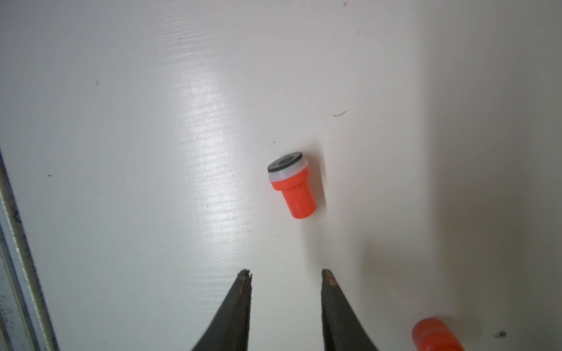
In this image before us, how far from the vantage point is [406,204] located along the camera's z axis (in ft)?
0.437

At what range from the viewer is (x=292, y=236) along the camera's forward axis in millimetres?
145

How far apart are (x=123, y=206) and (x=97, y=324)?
110mm

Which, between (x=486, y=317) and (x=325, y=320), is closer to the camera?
(x=325, y=320)

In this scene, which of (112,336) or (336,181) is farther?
(112,336)

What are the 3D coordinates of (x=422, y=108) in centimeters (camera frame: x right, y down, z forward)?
(8.6, -3.8, 12.4)

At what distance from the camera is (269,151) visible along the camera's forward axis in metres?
0.137

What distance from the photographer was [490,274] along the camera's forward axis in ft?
0.439

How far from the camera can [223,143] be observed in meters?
0.139

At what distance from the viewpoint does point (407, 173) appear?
0.130 metres

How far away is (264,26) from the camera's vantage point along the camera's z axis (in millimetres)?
126

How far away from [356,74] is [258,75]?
6.3cm

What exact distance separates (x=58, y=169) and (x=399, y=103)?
258 mm

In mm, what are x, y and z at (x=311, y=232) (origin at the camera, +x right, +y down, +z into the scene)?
(19, 41, 143)

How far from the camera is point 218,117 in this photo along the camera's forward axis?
0.137 meters

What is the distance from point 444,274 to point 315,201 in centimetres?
10.3

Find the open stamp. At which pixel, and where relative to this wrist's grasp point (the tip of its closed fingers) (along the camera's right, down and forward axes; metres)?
(292, 185), offset (0.004, -0.043, 0.022)

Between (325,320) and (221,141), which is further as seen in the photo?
(221,141)
